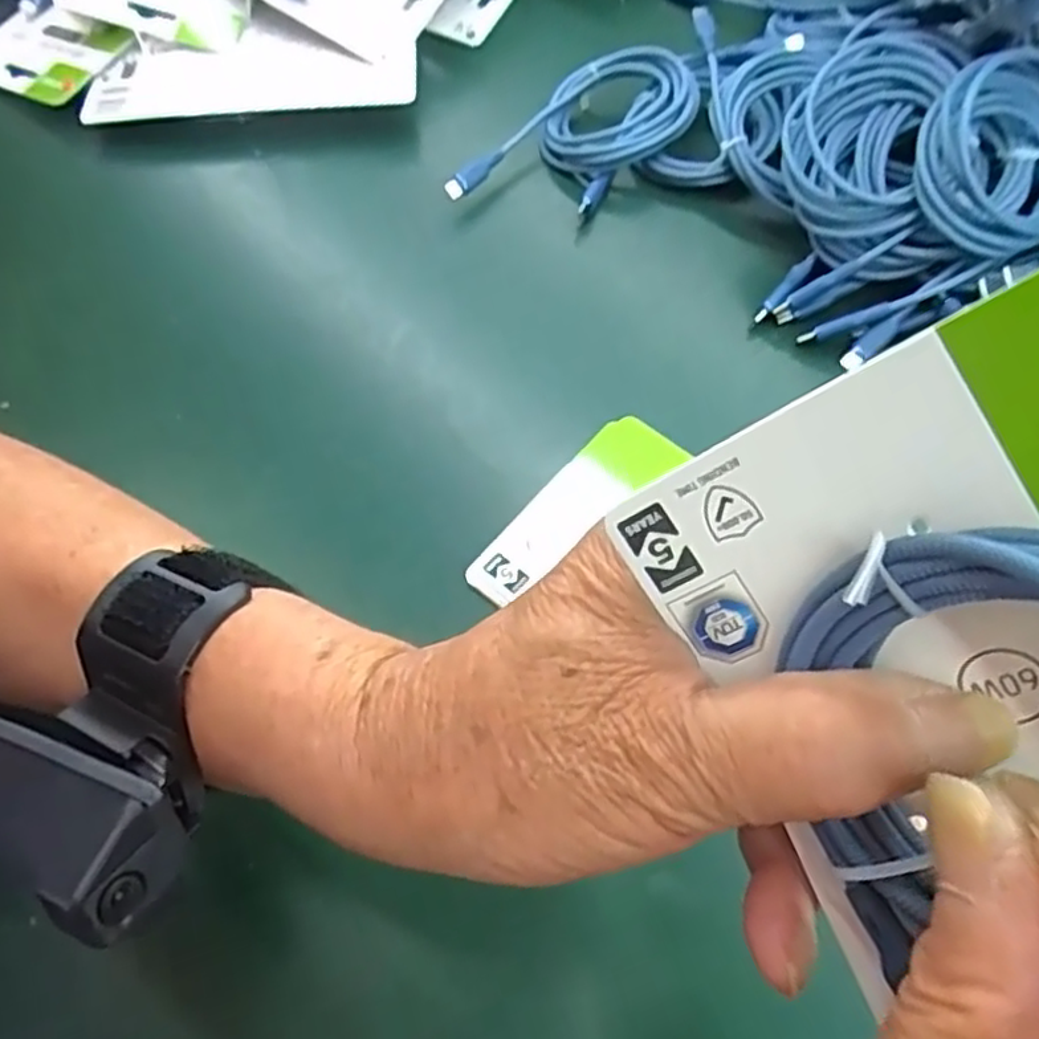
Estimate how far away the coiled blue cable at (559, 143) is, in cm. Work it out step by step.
Endpoints: (444, 189), (695, 75)
Actual size ≈ 14.3 cm
Apparent size = √((695 - 444)² + (189 - 75)²) = 276 px
Focal length ≈ 820 px
Depth = focal length × actual size / apparent size = 820 × 14.3 / 276 = 42.5 cm
